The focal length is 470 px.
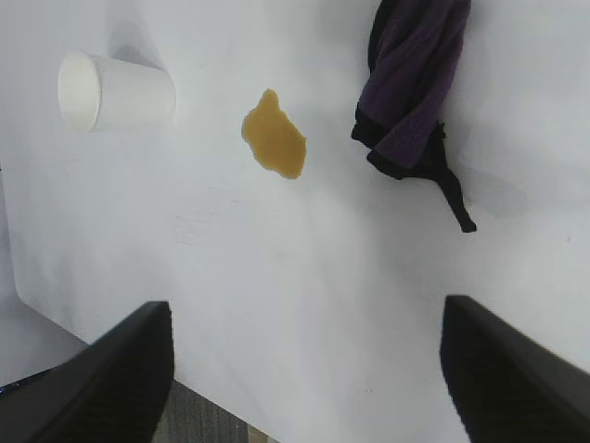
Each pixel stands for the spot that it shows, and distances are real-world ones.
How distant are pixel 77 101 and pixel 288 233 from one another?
0.724 feet

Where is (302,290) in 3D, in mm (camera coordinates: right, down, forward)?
(6, 53, 369)

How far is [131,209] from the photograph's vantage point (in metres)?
0.51

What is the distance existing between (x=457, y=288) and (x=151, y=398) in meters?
0.22

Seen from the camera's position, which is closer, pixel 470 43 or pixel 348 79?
pixel 470 43

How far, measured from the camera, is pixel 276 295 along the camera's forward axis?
388mm

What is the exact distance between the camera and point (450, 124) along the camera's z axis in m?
0.28

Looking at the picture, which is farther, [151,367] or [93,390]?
[151,367]

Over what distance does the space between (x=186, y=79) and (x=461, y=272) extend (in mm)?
289

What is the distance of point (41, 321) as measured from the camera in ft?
2.65

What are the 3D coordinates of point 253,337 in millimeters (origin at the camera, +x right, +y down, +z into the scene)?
(-35, 99, 411)

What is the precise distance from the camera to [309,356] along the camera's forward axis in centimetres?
37.2

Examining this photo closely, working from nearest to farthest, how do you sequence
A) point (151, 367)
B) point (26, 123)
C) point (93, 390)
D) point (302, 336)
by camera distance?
point (93, 390)
point (151, 367)
point (302, 336)
point (26, 123)

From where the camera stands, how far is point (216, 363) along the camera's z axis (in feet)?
1.48

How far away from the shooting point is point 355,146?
32.3cm

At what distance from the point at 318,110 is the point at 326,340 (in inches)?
6.71

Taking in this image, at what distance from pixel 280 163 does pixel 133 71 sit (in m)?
0.16

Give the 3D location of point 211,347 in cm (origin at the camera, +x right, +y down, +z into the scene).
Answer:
(-7.9, 11.9, 45.3)

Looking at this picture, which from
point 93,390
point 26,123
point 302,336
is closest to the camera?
point 93,390

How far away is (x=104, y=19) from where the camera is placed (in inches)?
19.71

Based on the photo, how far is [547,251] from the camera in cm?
25.5

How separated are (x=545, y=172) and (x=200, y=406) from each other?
1848mm
